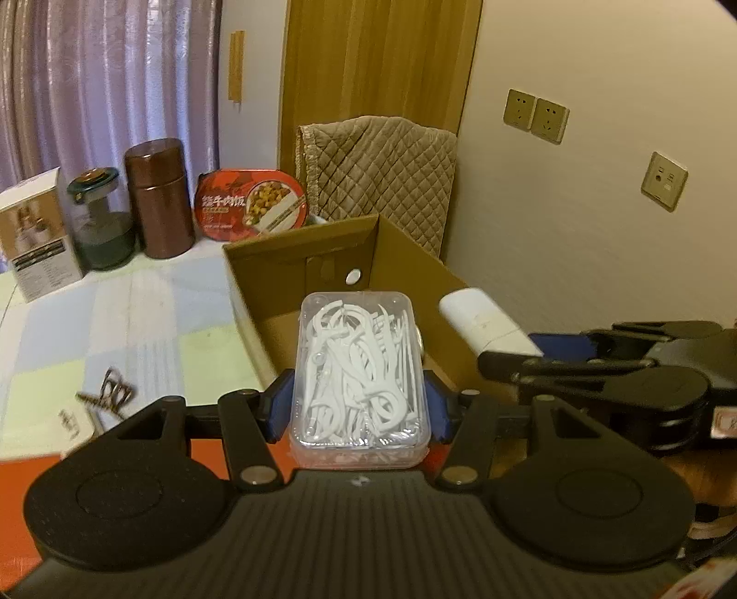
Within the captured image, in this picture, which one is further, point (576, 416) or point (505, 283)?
point (505, 283)

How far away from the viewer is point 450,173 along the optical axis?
814mm

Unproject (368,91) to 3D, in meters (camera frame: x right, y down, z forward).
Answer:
(0.016, -0.433, 0.648)

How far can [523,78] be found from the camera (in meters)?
0.622

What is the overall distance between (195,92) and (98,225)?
96.6 cm

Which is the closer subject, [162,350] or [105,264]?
[162,350]

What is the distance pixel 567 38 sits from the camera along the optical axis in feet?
1.592

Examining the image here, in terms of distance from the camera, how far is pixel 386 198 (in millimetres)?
769

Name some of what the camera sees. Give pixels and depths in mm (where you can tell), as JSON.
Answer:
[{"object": "glass jar", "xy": [99, 221]}, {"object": "white carton", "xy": [35, 235]}, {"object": "red food bowl", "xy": [251, 205], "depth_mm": 562}, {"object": "open cardboard box", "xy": [300, 258], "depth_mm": 419}, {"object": "white fob", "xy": [491, 324], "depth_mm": 211}, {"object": "brown canister", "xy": [159, 198], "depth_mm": 473}]

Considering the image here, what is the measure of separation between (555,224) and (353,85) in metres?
0.537

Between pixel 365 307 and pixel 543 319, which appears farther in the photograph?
pixel 543 319

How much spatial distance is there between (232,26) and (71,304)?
0.930m

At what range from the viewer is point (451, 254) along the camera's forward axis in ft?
3.290

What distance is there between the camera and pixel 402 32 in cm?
59.0

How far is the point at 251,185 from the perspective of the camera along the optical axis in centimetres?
54.8

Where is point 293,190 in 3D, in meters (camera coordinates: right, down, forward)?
(-0.113, -0.174, 0.560)

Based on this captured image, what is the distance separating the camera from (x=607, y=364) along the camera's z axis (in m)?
0.124

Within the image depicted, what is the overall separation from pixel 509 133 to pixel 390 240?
20.77 inches
